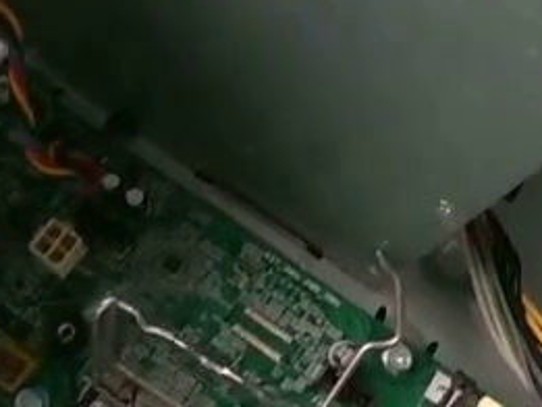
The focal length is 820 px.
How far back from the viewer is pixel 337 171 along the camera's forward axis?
185mm

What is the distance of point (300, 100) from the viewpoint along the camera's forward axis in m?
0.166

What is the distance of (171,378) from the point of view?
0.216 m

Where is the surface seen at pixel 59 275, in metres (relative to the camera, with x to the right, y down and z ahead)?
(-0.055, 0.018, 0.217)

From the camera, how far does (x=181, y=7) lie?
0.162 metres

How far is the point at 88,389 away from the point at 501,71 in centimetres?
13.8

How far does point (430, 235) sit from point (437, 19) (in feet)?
0.245

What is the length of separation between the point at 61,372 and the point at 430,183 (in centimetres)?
10.9

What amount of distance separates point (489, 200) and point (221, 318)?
0.093 metres

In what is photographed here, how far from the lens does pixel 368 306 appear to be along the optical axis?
237 mm

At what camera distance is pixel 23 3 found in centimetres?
21.4

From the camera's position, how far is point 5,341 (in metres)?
0.206

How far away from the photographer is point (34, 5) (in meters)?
0.211

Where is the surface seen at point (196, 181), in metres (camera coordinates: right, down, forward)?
(-0.022, -0.007, 0.242)

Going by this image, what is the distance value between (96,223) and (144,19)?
6.7 cm

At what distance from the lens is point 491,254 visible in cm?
21.9

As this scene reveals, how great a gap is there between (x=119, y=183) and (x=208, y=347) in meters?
0.050

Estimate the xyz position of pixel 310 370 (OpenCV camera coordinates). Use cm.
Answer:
(1.1, 4.4, 22.1)

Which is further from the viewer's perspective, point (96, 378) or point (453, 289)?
point (453, 289)

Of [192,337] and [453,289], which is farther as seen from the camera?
[453,289]
